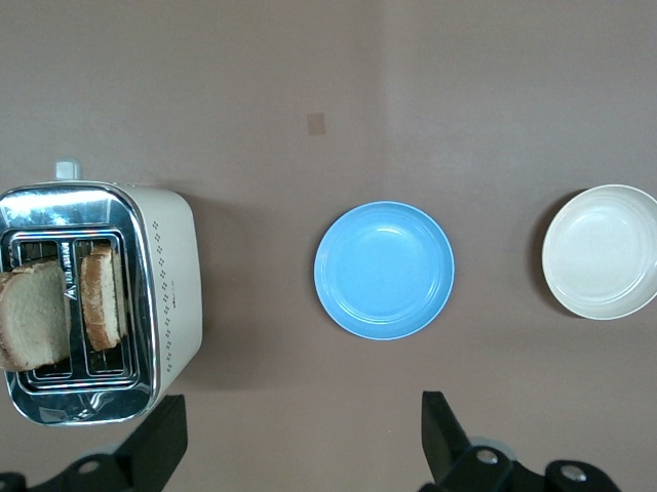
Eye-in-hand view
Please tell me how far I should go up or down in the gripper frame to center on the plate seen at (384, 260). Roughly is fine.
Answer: up: 11 mm
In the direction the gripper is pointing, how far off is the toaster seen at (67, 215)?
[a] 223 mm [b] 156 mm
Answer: [a]
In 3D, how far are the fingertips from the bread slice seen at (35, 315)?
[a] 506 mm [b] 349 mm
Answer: [b]
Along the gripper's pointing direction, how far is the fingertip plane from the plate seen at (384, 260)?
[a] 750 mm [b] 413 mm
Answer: [b]
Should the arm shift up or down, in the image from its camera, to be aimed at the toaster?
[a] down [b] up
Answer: [b]
